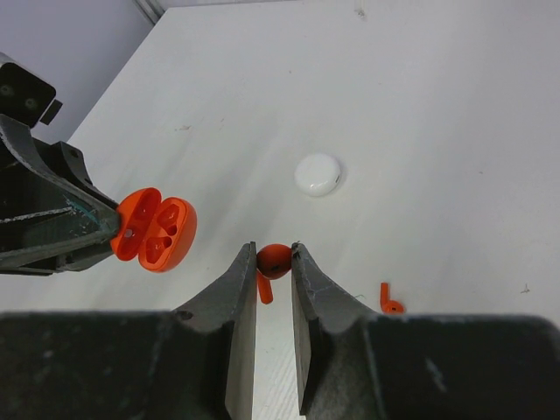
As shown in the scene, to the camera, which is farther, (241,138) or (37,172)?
(241,138)

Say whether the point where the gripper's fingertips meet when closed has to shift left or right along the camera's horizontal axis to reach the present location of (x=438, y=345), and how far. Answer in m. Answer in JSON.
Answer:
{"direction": "right", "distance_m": 0.017}

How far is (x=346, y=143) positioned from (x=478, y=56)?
0.167 m

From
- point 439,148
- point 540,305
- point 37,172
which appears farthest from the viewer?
point 439,148

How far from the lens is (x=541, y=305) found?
0.806ft

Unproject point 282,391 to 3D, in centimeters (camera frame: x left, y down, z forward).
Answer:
(-0.2, 15.3, 28.8)

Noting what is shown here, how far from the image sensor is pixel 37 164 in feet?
0.690

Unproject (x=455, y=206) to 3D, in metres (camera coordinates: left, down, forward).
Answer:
(-0.156, -0.004, 0.301)

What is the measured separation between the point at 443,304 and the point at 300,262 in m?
0.206

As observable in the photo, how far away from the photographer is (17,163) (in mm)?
212

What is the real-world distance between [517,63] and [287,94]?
10.01 inches

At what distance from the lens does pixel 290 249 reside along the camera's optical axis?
14.7 centimetres

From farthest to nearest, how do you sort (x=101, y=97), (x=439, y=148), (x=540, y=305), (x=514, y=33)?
(x=101, y=97) → (x=514, y=33) → (x=439, y=148) → (x=540, y=305)

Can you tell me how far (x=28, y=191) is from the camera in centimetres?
21.0

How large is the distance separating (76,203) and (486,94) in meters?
0.371

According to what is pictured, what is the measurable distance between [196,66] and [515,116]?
46.7 cm

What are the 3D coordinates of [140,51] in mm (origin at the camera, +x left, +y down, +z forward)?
(277, -318, 673)

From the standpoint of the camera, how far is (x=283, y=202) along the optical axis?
1.230 ft

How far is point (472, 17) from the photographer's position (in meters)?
0.388

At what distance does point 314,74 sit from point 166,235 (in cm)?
32.8

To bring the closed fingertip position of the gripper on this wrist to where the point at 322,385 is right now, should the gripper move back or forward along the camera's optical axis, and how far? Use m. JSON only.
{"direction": "back", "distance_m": 0.090}

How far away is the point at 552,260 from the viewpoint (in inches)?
10.04

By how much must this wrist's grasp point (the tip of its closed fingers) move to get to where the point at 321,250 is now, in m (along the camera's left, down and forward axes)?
(-0.042, 0.022, 0.182)

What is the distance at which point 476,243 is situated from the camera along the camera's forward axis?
281mm

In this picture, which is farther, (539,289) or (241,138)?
(241,138)

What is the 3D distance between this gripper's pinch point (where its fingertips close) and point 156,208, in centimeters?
10.0

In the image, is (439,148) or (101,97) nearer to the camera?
(439,148)
